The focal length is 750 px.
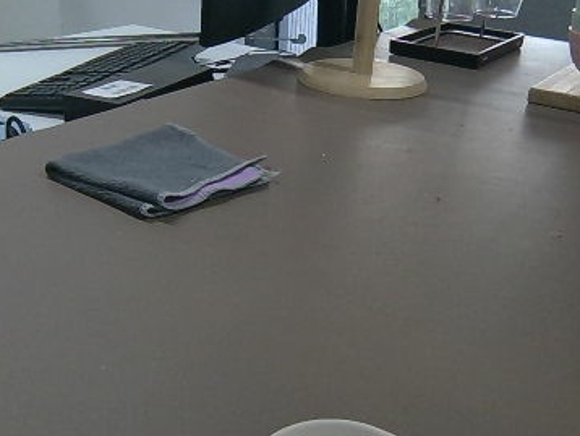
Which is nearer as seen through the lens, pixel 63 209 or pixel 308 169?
pixel 63 209

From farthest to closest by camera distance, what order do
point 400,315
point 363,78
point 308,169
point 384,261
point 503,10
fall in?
point 503,10
point 363,78
point 308,169
point 384,261
point 400,315

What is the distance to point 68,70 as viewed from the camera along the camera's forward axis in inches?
47.95

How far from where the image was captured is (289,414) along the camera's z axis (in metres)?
0.325

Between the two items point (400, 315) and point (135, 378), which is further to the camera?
point (400, 315)

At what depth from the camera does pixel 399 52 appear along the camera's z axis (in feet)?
3.461

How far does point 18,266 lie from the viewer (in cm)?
43.8

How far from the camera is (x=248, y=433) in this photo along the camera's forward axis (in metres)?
0.312

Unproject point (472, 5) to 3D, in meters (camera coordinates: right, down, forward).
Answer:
(0.256, -0.297, 1.065)

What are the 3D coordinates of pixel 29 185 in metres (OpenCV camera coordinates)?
(-0.187, -0.023, 0.553)

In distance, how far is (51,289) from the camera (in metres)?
0.416

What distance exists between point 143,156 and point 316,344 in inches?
10.56

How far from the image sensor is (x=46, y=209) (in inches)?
20.27

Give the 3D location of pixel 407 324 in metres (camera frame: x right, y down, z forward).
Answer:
(0.063, 0.057, 0.397)

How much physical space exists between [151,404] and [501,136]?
497 millimetres

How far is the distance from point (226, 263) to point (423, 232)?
141 millimetres

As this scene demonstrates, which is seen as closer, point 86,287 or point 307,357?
point 307,357

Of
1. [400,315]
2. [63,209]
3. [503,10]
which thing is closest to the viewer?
[400,315]

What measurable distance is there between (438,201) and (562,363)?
21.1cm

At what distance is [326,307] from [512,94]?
557mm

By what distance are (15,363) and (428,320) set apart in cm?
20.9

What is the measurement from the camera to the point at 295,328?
0.389 meters

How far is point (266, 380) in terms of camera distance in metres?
0.346
